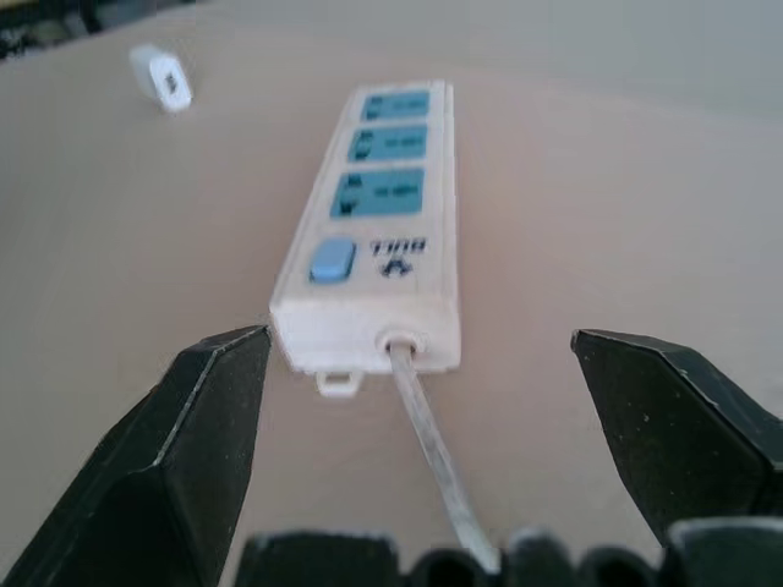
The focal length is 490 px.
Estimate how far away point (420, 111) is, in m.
0.24
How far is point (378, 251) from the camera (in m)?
0.17
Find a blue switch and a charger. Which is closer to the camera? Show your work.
Blue switch: pixel (330, 261), depth ≈ 15.9 cm
Charger: pixel (158, 75), depth ≈ 35.0 cm
Compare the depths: 15.9 < 35.0
Closer: blue switch
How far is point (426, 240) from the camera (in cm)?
16.7
